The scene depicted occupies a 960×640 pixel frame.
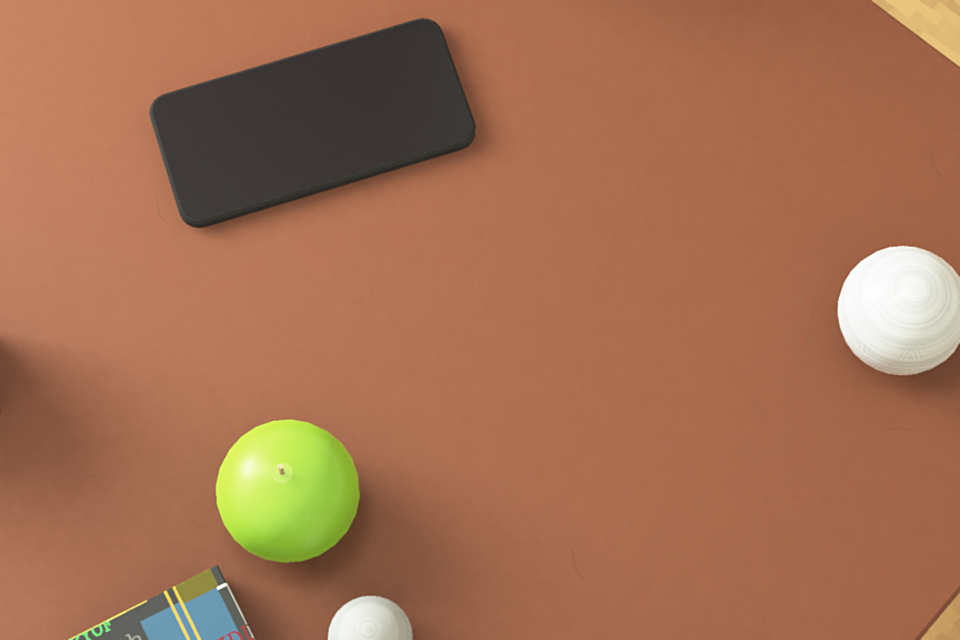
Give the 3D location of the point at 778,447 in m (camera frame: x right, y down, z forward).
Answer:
(0.147, 0.063, 1.149)

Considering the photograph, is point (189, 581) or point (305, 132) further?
point (305, 132)

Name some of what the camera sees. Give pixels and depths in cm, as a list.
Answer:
- phone (311,122): 120.3 cm

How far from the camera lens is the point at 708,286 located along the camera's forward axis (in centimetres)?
117.8

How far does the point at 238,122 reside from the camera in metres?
1.204

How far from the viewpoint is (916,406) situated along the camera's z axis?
1156mm

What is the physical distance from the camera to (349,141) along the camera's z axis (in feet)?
3.934

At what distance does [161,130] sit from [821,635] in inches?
16.56

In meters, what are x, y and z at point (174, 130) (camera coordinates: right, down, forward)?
(-0.158, -0.098, 1.202)

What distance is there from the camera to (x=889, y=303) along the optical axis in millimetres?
1110

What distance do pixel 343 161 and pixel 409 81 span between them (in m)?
0.056

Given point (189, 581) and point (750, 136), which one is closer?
point (189, 581)

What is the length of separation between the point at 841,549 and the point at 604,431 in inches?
5.07

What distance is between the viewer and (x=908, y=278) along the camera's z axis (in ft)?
3.648

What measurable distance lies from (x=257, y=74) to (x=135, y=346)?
6.22 inches

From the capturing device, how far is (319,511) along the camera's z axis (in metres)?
1.084

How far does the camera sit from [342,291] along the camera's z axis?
3.871ft
